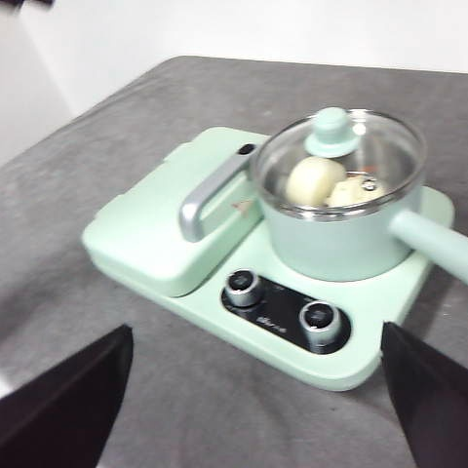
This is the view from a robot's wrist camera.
what sideways move puts the gripper in line with the small steamer?
Answer: Roughly 0.071m right.
How far to go forward till I'm level with the small steamer?
Answer: Close to 0.240m.
Fingertips to the handle: how far?
Answer: It measures 0.263m.
